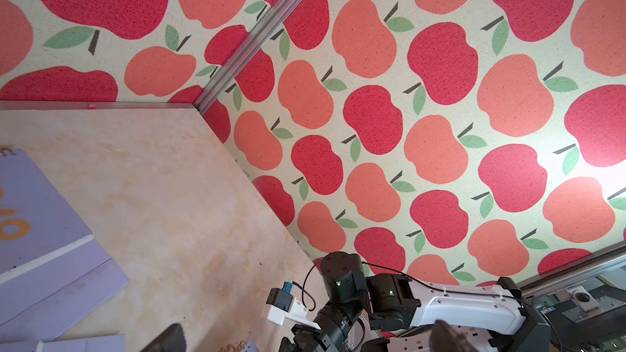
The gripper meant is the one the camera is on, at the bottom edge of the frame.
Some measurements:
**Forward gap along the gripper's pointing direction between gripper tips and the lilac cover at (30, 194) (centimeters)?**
~19.8 centimetres.

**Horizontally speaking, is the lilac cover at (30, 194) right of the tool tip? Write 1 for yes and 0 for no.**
0

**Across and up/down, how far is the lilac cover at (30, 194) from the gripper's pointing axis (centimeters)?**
Left 33.0 centimetres, then down 4.3 centimetres.

